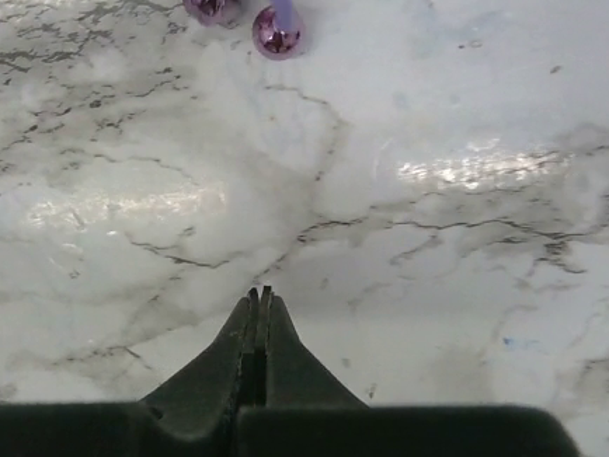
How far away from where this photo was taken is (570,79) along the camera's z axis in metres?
0.140

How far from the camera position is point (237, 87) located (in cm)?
14.3

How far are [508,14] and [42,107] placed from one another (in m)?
0.122

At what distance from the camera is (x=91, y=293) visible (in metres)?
0.167

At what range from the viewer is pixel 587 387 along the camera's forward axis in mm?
175

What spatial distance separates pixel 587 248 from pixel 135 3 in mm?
138

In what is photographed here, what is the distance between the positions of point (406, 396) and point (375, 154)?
0.266 feet

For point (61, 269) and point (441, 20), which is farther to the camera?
point (61, 269)

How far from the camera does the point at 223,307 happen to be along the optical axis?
0.551 ft

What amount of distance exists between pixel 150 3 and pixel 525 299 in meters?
0.132

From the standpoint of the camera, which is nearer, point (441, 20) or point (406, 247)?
point (441, 20)

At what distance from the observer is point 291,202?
15.4 cm

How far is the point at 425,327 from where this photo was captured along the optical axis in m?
0.168

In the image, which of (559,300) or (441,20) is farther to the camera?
(559,300)

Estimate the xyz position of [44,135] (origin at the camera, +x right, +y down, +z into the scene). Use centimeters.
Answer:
(-7.2, -2.6, 14.9)

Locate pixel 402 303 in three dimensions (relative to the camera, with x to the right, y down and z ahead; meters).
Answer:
(0.029, 0.022, 0.165)

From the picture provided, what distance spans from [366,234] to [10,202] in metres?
0.103

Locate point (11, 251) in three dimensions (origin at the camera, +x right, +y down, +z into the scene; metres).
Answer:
(-0.089, 0.007, 0.163)

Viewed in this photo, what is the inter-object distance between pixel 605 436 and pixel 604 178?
91 mm

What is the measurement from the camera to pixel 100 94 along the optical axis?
5.67 inches

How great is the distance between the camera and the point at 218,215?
0.513 feet
